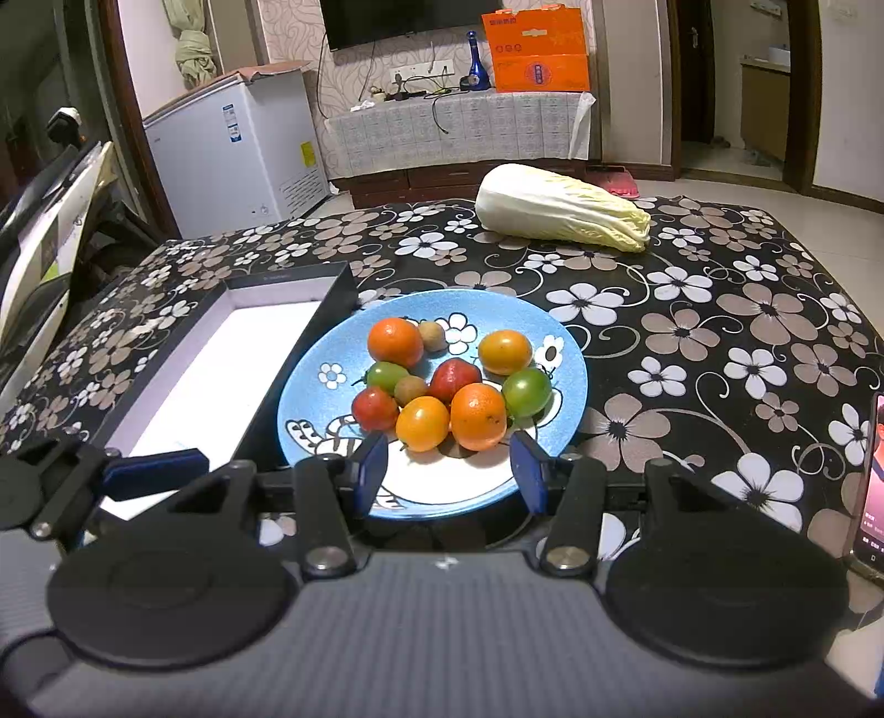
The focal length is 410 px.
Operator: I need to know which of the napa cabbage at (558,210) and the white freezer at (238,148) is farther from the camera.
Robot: the white freezer
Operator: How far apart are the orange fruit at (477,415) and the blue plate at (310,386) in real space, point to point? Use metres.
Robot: 0.135 m
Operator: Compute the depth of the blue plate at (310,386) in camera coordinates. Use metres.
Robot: 0.293 m
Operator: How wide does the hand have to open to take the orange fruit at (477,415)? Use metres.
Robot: 0.033 m
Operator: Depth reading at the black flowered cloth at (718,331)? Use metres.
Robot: 0.305 m
